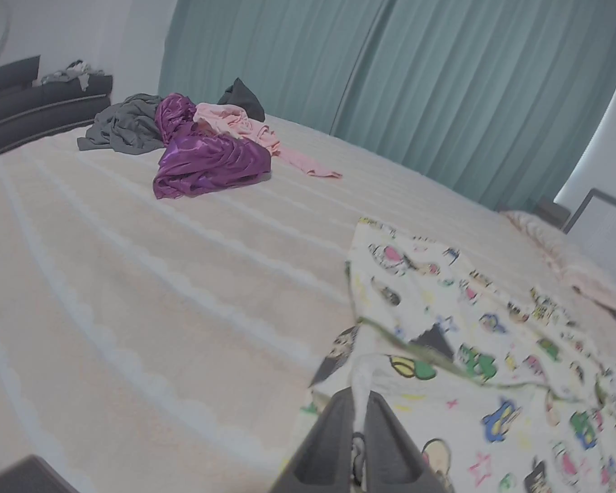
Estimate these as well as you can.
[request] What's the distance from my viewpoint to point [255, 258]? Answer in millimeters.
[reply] 242 millimeters.
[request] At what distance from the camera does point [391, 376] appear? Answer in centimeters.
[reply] 13.2 centimeters.
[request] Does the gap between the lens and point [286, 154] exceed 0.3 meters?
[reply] Yes.
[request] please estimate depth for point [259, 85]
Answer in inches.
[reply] 59.7 inches.
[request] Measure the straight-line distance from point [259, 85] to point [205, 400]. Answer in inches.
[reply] 74.2 inches.
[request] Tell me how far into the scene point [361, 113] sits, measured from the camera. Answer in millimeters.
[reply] 1354 millimeters.
